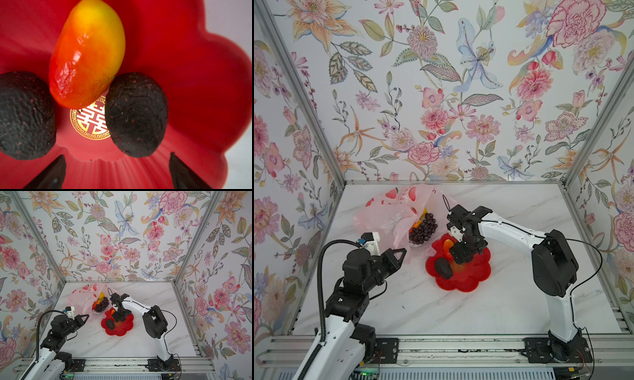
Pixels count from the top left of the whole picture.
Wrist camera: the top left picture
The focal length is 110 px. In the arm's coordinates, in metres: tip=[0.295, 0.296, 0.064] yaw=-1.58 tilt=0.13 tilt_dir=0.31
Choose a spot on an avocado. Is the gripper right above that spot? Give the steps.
Avocado: pixel (16, 114)
Going straight down, the gripper lands at: (116, 125)
Gap right in the image ≈ -0.075 m
Gap up in the image ≈ 0.038 m
Image right, in the arm's axes = (cos(yaw), sin(yaw)) = (cos(-1.58), sin(-1.58)) = (-0.009, -1.000)
Image up, in the arm's axes = (-sin(yaw), cos(yaw)) = (1.000, -0.009)
Move = gap right × image right + gap up × image up = -0.075 × (-0.009, -1.000) + 0.038 × (1.000, -0.009) = (0.039, 0.075) m
Target = tip + move = (0.295, 0.296) + (0.039, 0.075) = (0.334, 0.371) m
Length of the move = √(0.039² + 0.075²) = 0.085 m
Lined up (within 0.02 m)? 0.085 ≥ 0.02, so no
